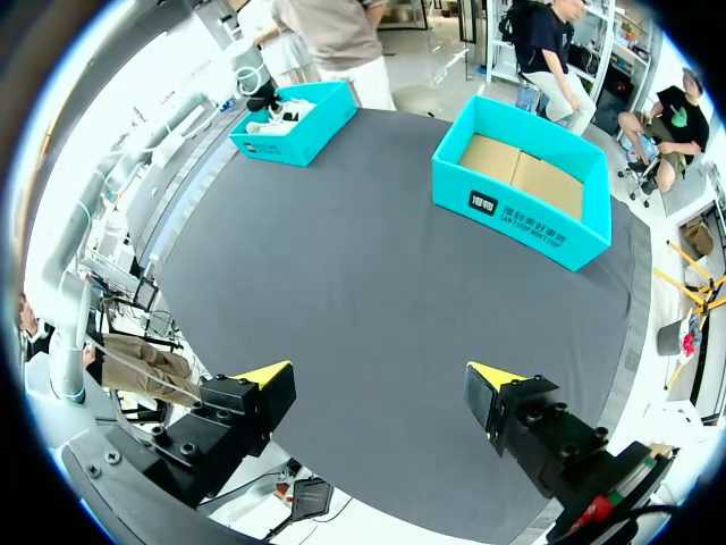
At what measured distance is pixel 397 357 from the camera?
0.43 metres

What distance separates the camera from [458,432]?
0.36m

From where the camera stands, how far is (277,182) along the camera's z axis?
64.8 cm

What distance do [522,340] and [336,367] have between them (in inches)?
14.54

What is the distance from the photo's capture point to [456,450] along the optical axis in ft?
1.15

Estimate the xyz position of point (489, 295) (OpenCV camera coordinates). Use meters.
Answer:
(0.211, 0.032, 0.429)

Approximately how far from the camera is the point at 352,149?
0.62 meters

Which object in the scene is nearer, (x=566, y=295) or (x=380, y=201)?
(x=566, y=295)

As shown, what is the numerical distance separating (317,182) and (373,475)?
2.385 feet

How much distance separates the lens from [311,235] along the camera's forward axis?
553mm

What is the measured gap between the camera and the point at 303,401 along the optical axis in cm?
43.6

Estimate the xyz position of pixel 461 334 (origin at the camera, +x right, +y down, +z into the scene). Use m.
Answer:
(0.149, 0.102, 0.420)

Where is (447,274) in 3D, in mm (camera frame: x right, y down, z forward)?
(131, -10, 459)

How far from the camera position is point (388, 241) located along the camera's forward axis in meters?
0.51

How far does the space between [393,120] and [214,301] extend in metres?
0.77

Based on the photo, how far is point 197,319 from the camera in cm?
56.2

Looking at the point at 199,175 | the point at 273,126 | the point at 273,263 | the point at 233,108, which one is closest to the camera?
the point at 273,263

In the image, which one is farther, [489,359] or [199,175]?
[199,175]

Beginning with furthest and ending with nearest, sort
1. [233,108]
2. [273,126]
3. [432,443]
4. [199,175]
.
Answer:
[233,108] → [199,175] → [273,126] → [432,443]

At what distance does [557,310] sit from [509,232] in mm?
194

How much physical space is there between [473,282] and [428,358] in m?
0.17

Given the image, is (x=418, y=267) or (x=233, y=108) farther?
(x=233, y=108)

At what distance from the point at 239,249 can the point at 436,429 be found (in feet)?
2.19
